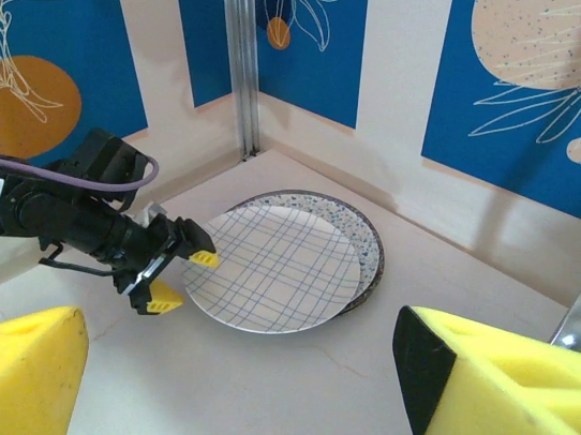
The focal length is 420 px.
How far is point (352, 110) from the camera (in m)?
0.725
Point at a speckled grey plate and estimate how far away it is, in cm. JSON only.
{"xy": [334, 210], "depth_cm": 69.5}
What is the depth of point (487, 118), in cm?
55.1
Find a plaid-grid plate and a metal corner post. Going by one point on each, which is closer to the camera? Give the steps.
Plaid-grid plate: pixel (286, 274), depth ≈ 60.0 cm
Metal corner post: pixel (246, 78), depth ≈ 88.3 cm
Depths: 60.0 < 88.3
Closer: plaid-grid plate
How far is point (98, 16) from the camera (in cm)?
65.6
